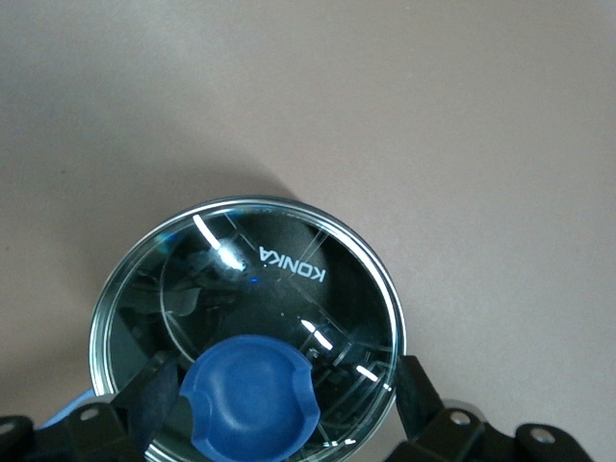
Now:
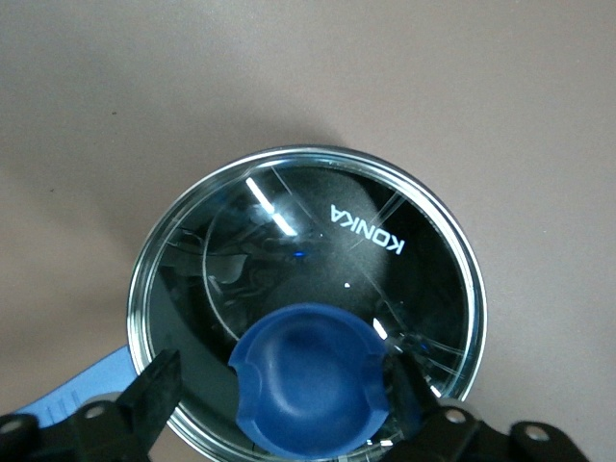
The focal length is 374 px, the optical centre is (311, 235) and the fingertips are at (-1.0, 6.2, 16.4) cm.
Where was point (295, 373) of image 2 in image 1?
[240, 395]
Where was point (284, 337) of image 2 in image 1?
[226, 365]
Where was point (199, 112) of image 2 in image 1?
[144, 164]
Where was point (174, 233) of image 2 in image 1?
[130, 276]
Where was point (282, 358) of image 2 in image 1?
[227, 383]
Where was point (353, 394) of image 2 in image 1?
[290, 406]
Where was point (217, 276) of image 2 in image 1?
[174, 310]
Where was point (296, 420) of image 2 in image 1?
[245, 434]
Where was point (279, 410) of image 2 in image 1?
[229, 428]
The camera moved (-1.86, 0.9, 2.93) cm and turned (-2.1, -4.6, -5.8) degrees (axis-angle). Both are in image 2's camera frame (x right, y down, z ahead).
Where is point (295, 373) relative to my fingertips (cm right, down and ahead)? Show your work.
Match in image 1: (240, 395)
Lens distortion: small
Corrected for the turn = (240, 395) rotated by (2.1, 4.6, 5.8) degrees = (257, 371)
Parallax in x = 257 - 295 = -38 px
Pixels from centre = 257 - 311 = -54 px
Depth = (focal length * move right - pixels from centre * move ahead) / parallax = (374 * (-1.86) - (-54) * 2.93) / (-38) = (-695.64 - (-158.22)) / (-38) = -537.42 / (-38) = 14.1 cm
Right of the camera = (x - centre x) * depth / focal length = (295 - 311) * 14.1 / 374 = -0.6 cm
Down from the camera = (y - centre y) * depth / focal length = (373 - 235) * 14.1 / 374 = 5.2 cm
From the fingertips = (right, down, depth) - fingertips = (-0.6, 5.2, 14.1) - (-1.0, 6.2, 16.4) = (0.4, -1.0, -2.3) cm
Between the fingers? maybe
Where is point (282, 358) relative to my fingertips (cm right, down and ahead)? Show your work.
Match in image 1: (227, 383)
Lens distortion: small
Corrected for the turn = (227, 383) rotated by (2.1, 4.6, 5.8) degrees = (246, 358)
Parallax in x = 246 - 282 = -36 px
Pixels from centre = 246 - 311 = -65 px
Depth = (focal length * move right - pixels from centre * move ahead) / parallax = (374 * (-1.86) - (-65) * 2.93) / (-36) = (-695.64 - (-190.45)) / (-36) = -505.19 / (-36) = 14.0 cm
Right of the camera = (x - centre x) * depth / focal length = (282 - 311) * 14.0 / 374 = -1.1 cm
Down from the camera = (y - centre y) * depth / focal length = (358 - 235) * 14.0 / 374 = 4.6 cm
From the fingertips = (right, down, depth) - fingertips = (-1.1, 4.6, 14.0) - (-1.0, 6.2, 16.4) = (-0.1, -1.6, -2.4) cm
Between the fingers? maybe
